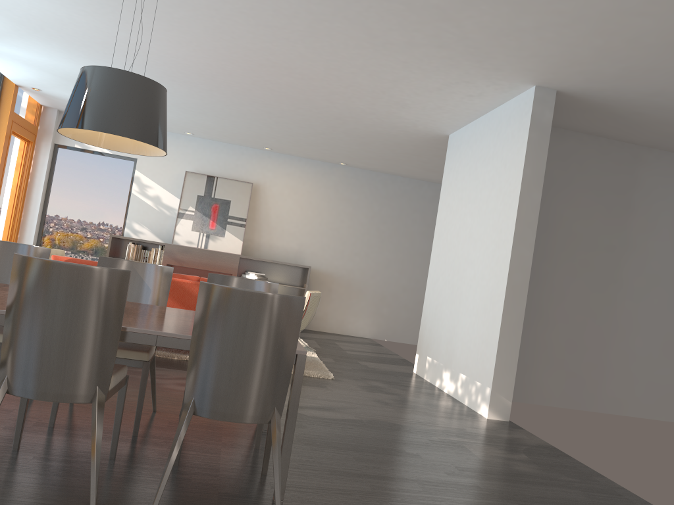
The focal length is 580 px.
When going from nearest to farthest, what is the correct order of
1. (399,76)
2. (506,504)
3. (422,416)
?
(506,504) → (422,416) → (399,76)

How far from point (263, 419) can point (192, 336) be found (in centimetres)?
48

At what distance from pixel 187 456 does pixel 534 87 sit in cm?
445

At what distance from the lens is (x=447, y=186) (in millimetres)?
7469

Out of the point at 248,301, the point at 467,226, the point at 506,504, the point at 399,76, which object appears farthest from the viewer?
the point at 467,226

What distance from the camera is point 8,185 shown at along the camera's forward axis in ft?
30.7

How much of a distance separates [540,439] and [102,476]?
3558mm

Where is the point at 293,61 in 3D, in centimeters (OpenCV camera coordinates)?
(-44, -188, 589)

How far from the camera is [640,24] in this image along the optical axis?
13.4 ft

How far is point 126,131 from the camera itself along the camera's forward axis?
2.94 meters

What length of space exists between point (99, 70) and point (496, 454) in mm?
3549

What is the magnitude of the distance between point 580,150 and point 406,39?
291 cm

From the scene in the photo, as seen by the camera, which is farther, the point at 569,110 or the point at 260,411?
the point at 569,110

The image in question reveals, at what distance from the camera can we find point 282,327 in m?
2.54

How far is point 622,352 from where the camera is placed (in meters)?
6.76

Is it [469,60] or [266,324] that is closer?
[266,324]

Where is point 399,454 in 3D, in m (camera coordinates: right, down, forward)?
(0.41, 1.35, 3.80)

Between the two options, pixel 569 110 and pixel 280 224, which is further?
pixel 280 224

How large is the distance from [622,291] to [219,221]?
21.4ft

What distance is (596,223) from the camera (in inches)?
265

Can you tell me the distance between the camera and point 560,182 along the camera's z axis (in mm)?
6666

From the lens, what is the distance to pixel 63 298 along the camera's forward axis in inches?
92.6

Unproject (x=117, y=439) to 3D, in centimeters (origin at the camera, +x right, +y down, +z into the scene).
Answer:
(-109, 96, 291)
